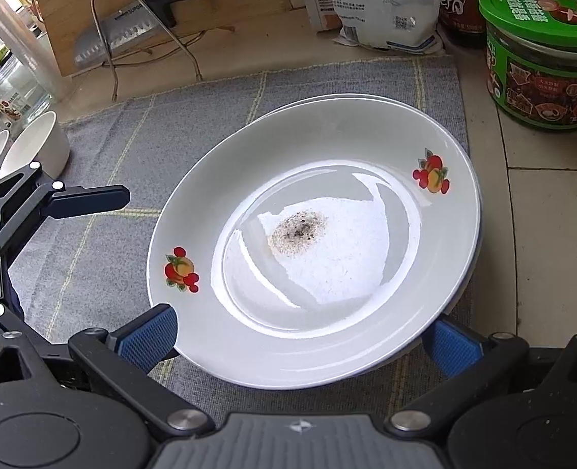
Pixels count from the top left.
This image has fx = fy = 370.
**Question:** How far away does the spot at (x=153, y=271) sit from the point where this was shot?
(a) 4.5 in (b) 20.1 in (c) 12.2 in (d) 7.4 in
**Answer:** d

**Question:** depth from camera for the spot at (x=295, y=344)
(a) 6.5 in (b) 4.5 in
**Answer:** a

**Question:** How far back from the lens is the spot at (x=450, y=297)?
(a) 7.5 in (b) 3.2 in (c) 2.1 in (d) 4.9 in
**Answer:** d

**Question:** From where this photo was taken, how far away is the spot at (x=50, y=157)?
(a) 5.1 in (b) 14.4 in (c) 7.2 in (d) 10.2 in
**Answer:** b

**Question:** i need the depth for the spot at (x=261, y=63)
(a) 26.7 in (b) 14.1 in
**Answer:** b

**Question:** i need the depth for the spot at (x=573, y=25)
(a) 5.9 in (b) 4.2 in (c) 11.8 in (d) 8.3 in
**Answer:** a

